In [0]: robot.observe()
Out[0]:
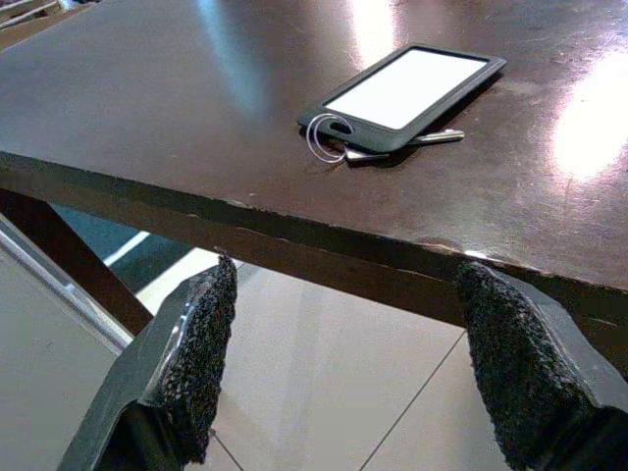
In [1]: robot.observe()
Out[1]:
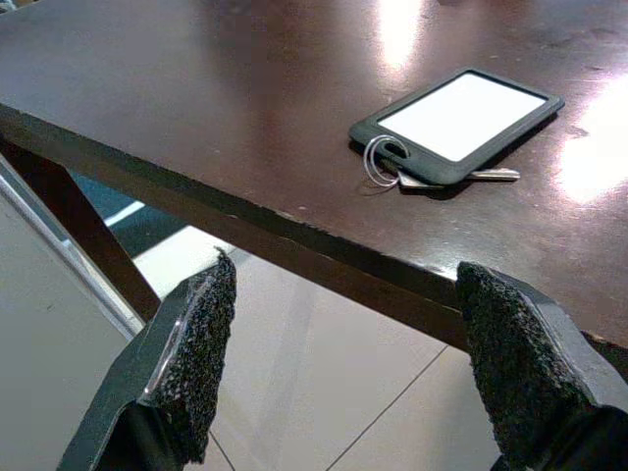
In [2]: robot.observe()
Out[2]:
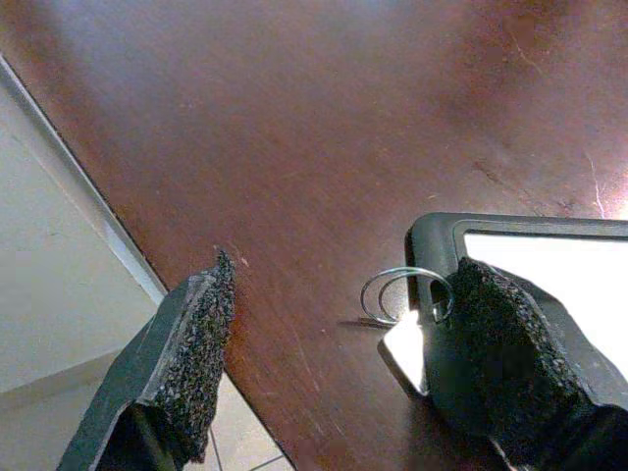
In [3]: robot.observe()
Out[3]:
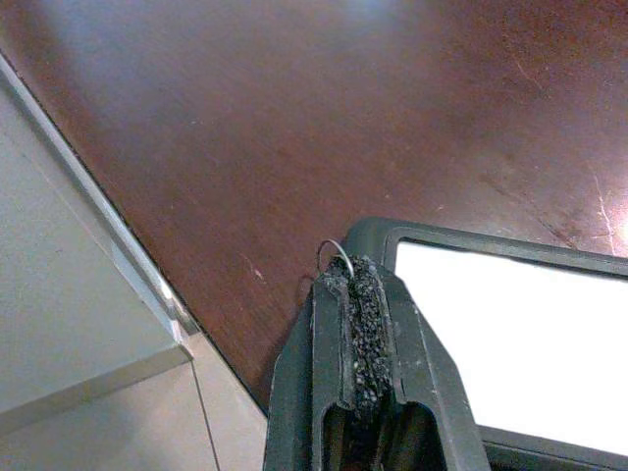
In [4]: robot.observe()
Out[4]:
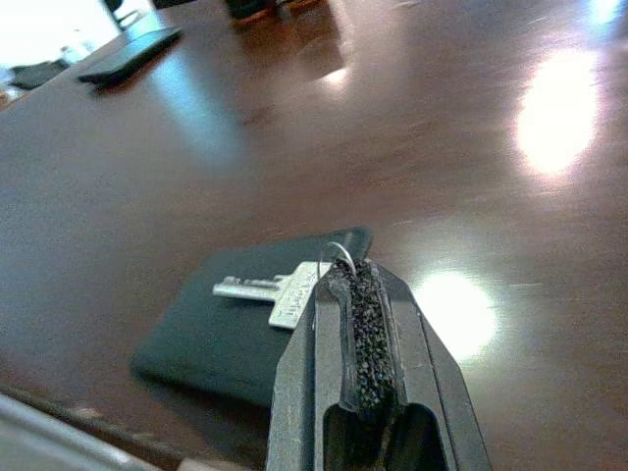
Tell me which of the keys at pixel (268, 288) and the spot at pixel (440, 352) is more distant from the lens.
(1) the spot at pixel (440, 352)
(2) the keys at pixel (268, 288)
(2)
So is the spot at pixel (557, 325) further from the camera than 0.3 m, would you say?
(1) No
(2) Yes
(1)
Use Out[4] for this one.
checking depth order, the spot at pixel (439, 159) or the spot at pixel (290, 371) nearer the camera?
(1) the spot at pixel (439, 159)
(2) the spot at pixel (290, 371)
(2)
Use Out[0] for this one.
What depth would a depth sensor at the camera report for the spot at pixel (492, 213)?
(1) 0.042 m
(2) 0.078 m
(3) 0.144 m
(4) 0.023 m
(3)
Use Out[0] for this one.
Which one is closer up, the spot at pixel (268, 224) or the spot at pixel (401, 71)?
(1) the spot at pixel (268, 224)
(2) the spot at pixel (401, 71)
(1)
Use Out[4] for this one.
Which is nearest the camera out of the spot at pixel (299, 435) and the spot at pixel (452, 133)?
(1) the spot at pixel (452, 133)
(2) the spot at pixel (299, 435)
(2)
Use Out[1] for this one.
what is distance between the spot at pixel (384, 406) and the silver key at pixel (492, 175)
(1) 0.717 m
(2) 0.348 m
(1)
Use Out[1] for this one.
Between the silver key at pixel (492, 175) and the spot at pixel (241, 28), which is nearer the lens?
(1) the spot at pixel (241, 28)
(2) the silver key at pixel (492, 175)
(2)
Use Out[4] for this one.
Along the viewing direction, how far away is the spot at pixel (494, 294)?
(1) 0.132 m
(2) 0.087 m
(1)
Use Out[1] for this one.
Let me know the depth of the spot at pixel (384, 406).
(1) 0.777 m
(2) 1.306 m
(1)
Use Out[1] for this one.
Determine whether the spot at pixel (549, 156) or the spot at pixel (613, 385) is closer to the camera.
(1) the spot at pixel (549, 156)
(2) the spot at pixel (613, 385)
(2)
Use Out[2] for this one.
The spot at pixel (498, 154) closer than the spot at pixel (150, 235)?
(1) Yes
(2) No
(2)
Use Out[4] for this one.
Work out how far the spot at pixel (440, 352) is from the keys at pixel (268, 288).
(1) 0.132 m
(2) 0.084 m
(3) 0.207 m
(2)
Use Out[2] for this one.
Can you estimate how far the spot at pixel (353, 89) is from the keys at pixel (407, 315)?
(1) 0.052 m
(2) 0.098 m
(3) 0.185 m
(2)
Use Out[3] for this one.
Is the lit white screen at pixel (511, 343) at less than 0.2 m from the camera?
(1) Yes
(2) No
(1)
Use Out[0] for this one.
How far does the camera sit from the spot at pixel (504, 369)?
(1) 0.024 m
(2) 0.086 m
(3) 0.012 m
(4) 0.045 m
(2)
